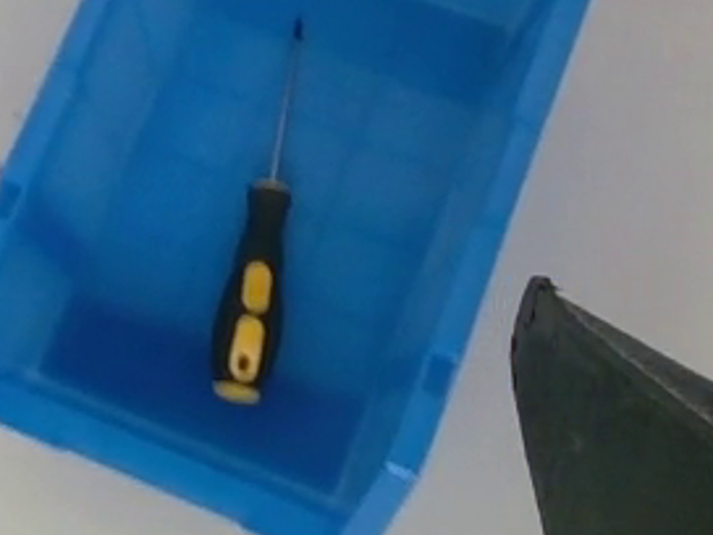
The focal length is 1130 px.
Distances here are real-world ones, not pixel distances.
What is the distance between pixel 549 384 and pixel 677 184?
1.151 feet

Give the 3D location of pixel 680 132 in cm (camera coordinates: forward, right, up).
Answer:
(47.6, 12.8, 5.5)

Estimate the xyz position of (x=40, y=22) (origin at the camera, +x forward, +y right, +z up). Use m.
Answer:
(0.462, -0.135, 0.104)

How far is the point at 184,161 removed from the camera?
45.5cm

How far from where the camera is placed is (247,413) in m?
0.441

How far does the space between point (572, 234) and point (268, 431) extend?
14.4 centimetres

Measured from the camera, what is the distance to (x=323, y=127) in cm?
46.2

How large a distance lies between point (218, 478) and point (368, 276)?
10.9cm

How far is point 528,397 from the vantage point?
14.8 cm

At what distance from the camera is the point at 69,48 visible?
347 millimetres

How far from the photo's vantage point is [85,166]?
0.394 meters

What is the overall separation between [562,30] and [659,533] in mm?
273

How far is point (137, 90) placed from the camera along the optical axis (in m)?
0.425

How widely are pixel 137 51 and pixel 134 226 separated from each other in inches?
3.04

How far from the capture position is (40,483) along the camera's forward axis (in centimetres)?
43.2

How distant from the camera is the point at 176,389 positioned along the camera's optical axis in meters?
0.440

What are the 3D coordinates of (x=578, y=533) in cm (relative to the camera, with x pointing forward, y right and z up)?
(13.2, 2.4, -2.9)
